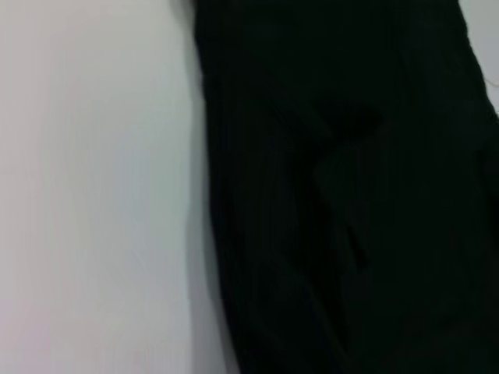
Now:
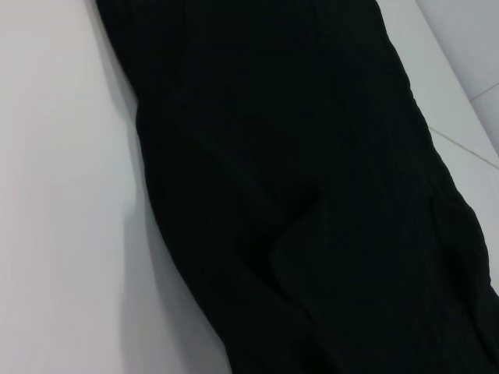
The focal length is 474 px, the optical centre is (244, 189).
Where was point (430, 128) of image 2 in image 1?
[485, 80]
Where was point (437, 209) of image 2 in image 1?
[488, 159]
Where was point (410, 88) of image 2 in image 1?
[467, 34]
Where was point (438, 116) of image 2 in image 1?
[493, 67]
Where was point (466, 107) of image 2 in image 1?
out of view
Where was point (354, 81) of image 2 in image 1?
[411, 20]
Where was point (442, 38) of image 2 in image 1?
out of view
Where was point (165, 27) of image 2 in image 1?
out of view
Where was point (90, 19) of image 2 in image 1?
out of view
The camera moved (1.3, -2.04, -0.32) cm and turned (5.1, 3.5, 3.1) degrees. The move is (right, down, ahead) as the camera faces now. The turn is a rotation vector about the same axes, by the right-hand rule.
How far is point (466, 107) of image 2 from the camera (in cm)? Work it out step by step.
In image 1: out of view, so can't triangulate
Depth by eye ~ 95.5 cm
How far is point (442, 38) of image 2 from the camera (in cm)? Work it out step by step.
In image 1: out of view, so can't triangulate
Depth by eye ~ 107.8 cm
